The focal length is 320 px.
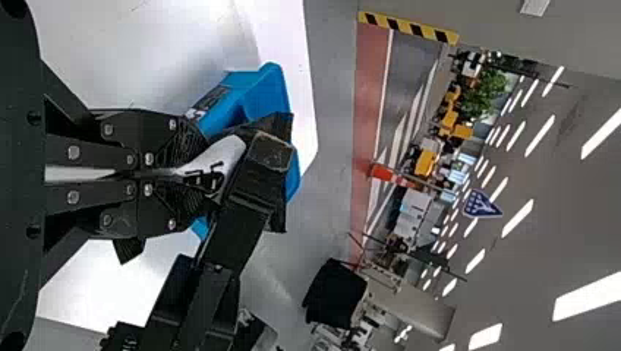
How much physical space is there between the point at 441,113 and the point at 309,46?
857.3cm

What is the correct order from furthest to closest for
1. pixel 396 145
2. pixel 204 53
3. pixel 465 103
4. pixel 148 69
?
pixel 465 103, pixel 396 145, pixel 204 53, pixel 148 69

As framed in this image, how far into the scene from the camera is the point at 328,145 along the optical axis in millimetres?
3162

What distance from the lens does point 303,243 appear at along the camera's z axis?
3630 mm

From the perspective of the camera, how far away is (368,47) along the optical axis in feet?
10.02

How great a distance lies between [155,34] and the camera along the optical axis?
0.35 metres

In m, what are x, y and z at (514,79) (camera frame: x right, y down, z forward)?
(6.395, -2.978, 9.855)

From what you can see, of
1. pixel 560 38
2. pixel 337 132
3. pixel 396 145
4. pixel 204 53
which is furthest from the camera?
pixel 396 145

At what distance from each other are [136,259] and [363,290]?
4425 millimetres

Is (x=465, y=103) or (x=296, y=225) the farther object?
(x=465, y=103)

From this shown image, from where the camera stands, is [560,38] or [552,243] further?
[552,243]

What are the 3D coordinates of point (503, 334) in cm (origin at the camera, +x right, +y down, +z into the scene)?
(255.8, 213.6, 417.8)

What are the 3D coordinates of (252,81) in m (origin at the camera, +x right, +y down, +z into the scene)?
(-0.078, -0.125, 0.423)

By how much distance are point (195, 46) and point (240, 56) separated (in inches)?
3.50

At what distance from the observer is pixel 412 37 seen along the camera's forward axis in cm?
425.6

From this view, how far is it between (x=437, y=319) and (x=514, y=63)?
254.25 inches

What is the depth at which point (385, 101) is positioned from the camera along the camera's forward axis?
4363mm

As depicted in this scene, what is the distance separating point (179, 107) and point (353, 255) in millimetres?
6494

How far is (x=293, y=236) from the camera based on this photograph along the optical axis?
329.7cm

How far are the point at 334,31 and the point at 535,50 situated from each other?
4.413 ft

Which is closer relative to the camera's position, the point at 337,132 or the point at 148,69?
the point at 148,69

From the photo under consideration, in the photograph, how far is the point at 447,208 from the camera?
355.64 inches

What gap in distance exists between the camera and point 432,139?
8669 mm
